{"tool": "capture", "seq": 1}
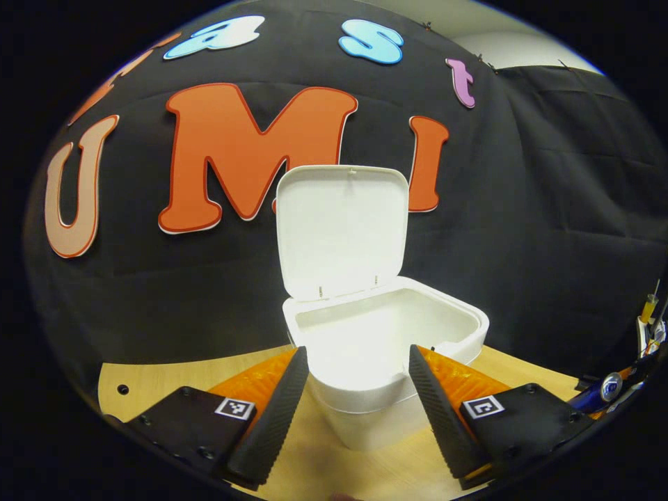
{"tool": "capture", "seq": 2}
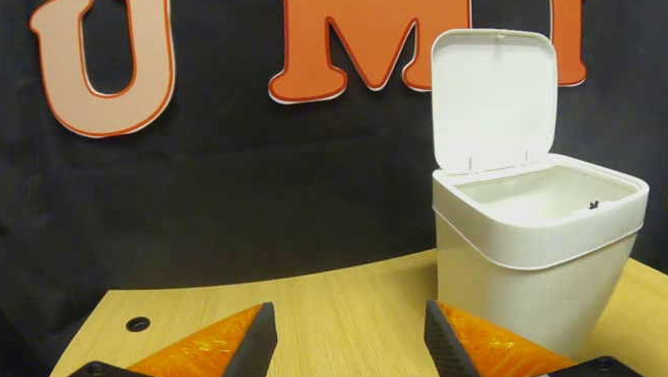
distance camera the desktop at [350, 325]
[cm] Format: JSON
{"answer_cm": 49.2}
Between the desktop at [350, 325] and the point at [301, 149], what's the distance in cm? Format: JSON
{"answer_cm": 33.3}
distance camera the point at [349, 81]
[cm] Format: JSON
{"answer_cm": 47.9}
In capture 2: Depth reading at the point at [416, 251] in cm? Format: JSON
{"answer_cm": 67.6}
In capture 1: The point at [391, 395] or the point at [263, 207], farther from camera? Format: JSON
{"answer": "point at [263, 207]"}
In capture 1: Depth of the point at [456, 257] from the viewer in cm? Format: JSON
{"answer_cm": 68.7}
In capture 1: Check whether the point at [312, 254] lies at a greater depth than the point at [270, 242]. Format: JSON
{"answer": false}
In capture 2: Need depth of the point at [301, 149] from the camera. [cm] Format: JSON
{"answer_cm": 51.2}
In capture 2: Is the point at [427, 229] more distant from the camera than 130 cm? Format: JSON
{"answer": false}
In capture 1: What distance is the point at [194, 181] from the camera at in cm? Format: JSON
{"answer_cm": 31.0}
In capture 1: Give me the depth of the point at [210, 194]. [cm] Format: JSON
{"answer_cm": 33.6}
